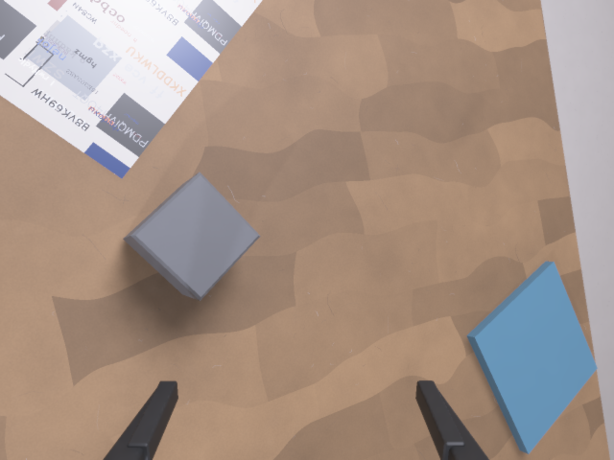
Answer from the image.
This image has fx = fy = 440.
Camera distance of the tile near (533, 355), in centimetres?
30.0 cm

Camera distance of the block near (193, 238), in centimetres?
17.1 cm

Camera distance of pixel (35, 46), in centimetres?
18.1 cm

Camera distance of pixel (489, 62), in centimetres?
30.6 cm

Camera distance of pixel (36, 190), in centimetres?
17.9 cm

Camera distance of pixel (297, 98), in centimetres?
23.6 cm

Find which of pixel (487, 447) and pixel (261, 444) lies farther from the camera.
pixel (487, 447)

